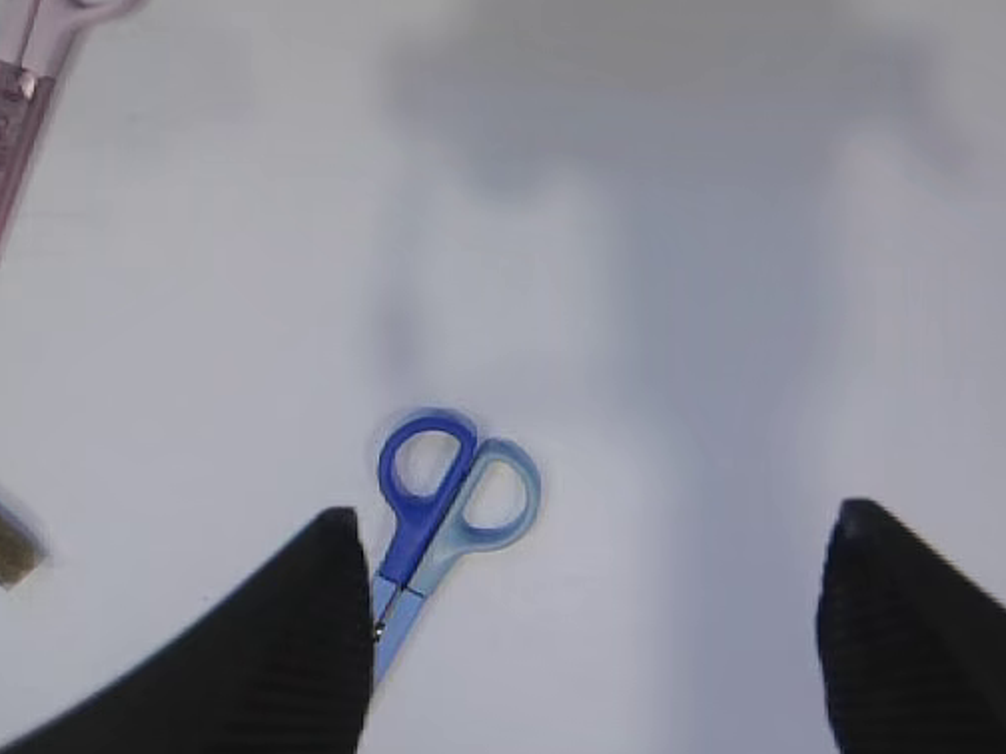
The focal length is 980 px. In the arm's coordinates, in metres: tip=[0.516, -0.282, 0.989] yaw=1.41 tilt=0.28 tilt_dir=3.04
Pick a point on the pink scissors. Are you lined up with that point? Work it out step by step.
Pink scissors: at (28, 66)
Spot straight below the gripper: (590, 316)
Offset right in the image ≈ -0.174 m
Offset up in the image ≈ 0.078 m
Image right, in the arm's axes = (cos(yaw), sin(yaw)) = (cos(1.41), sin(1.41)) = (0.160, 0.987)
Image up, in the arm's axes = (-sin(yaw), cos(yaw)) = (-0.987, 0.160)
Move = offset right × image right + offset up × image up = -0.174 × (0.160, 0.987) + 0.078 × (-0.987, 0.160) = (-0.105, -0.159) m
Goal = tip + move = (0.516, -0.282) + (-0.105, -0.159) = (0.411, -0.441) m
Length of the move = √((-0.105)² + (-0.159)²) = 0.191 m
Lined up (within 0.02 m)? 0.191 ≥ 0.02, so no
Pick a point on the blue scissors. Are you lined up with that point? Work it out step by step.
Blue scissors: at (438, 523)
Spot straight below the gripper: (590, 316)
Offset right in the image ≈ -0.049 m
Offset up in the image ≈ -0.067 m
Image right, in the arm's axes = (cos(yaw), sin(yaw)) = (cos(1.41), sin(1.41)) = (0.160, 0.987)
Image up, in the arm's axes = (-sin(yaw), cos(yaw)) = (-0.987, 0.160)
Move = offset right × image right + offset up × image up = -0.049 × (0.160, 0.987) + (-0.067) × (-0.987, 0.160) = (0.058, -0.059) m
Goal = tip + move = (0.516, -0.282) + (0.058, -0.059) = (0.574, -0.341) m
Length of the move = √(0.058² + (-0.059)²) = 0.083 m
Lined up (within 0.02 m)? 0.083 ≥ 0.02, so no
